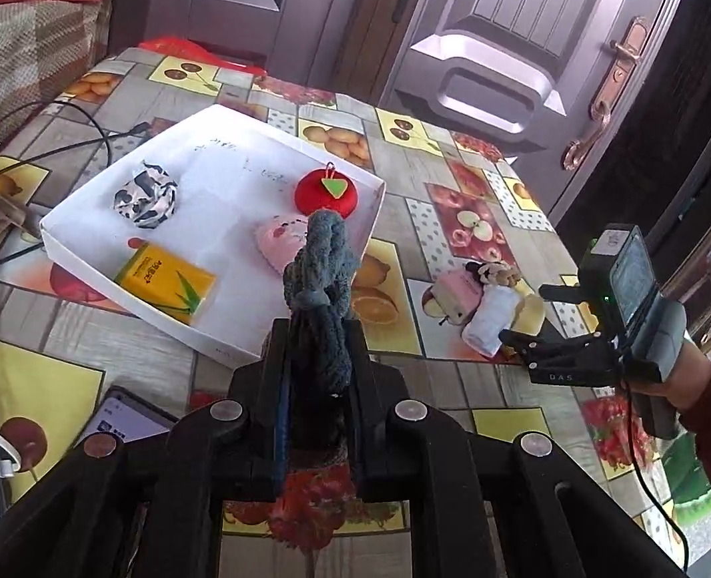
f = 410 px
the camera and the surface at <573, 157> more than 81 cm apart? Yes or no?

yes

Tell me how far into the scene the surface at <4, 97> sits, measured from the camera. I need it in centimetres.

about 38.8 cm

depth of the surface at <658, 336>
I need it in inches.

about 11.0 in

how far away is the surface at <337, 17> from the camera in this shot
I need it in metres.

about 0.786 m

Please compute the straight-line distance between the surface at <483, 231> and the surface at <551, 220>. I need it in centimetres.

about 88.3 cm

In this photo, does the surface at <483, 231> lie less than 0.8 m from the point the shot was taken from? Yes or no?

yes

